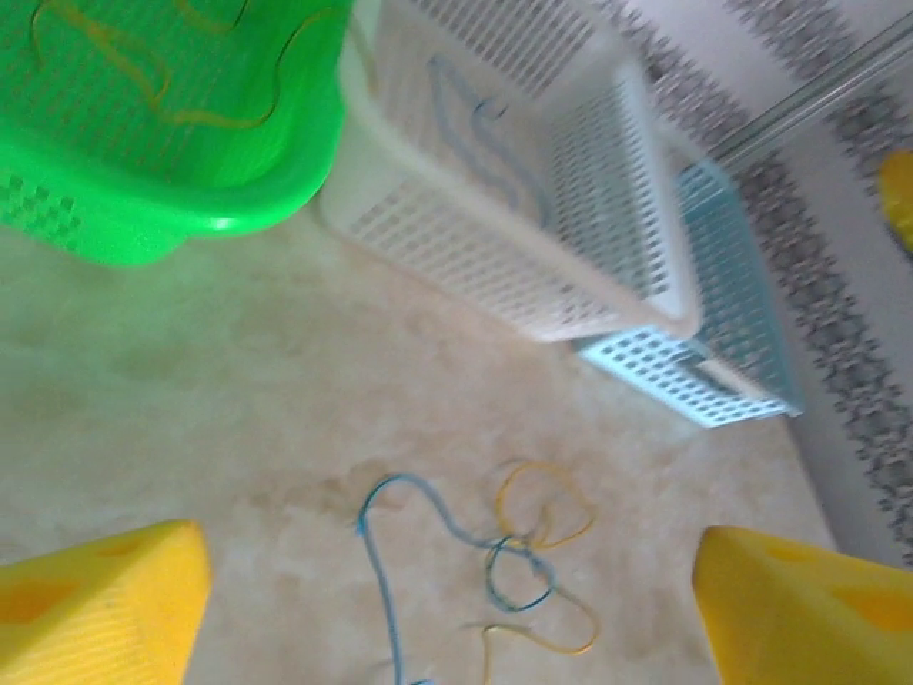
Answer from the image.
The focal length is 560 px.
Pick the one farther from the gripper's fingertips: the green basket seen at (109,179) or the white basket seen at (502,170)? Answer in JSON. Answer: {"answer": "white basket"}
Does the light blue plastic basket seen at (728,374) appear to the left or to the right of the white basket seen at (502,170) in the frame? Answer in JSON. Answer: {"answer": "right"}
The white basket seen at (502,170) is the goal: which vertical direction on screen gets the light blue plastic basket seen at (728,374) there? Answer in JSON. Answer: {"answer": "up"}
